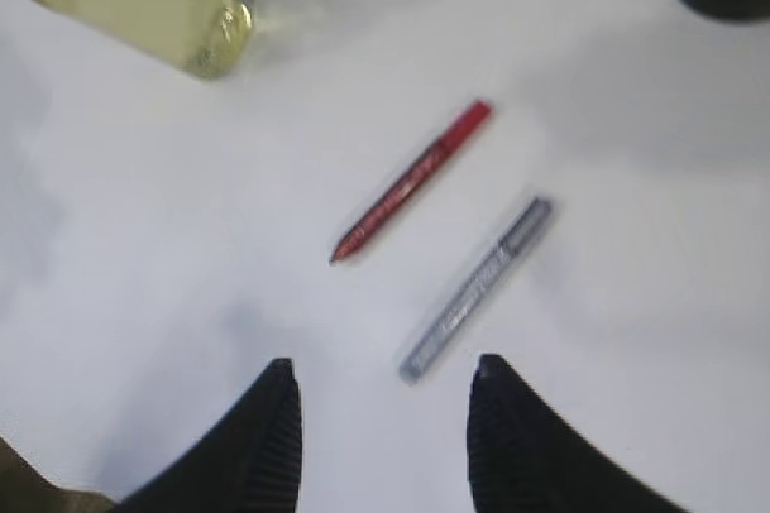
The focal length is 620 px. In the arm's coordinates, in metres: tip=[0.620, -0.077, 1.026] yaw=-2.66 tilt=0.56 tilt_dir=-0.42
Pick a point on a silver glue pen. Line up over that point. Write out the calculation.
Silver glue pen: pixel (512, 249)
Going straight down, the gripper lands at: (527, 291)
Error right in the picture ≈ -0.007 m
Error up in the picture ≈ 0.023 m
Picture right, in the arm's axes = (cos(yaw), sin(yaw)) = (cos(-2.66), sin(-2.66)) = (-0.886, -0.463)
Picture up, in the arm's axes = (-sin(yaw), cos(yaw)) = (0.463, -0.886)
Move = error right × picture right + error up × picture up = -0.007 × (-0.886, -0.463) + 0.023 × (0.463, -0.886) = (0.017, -0.017) m
New position = tip + move = (0.620, -0.077) + (0.017, -0.017) = (0.637, -0.094) m
Distance to move = √(0.017² + (-0.017)²) = 0.024 m
Already lined up (within 0.02 m)? 0.024 ≥ 0.02, so no
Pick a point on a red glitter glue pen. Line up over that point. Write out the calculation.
Red glitter glue pen: pixel (448, 144)
Going straight down, the gripper lands at: (527, 291)
Error right in the picture ≈ -0.045 m
Error up in the picture ≈ 0.083 m
Picture right, in the arm's axes = (cos(yaw), sin(yaw)) = (cos(-2.66), sin(-2.66)) = (-0.886, -0.463)
Picture up, in the arm's axes = (-sin(yaw), cos(yaw)) = (0.463, -0.886)
Move = error right × picture right + error up × picture up = -0.045 × (-0.886, -0.463) + 0.083 × (0.463, -0.886) = (0.078, -0.053) m
New position = tip + move = (0.620, -0.077) + (0.078, -0.053) = (0.698, -0.130) m
Distance to move = √(0.078² + (-0.053)²) = 0.094 m
Already lined up (within 0.02 m)? 0.094 ≥ 0.02, so no
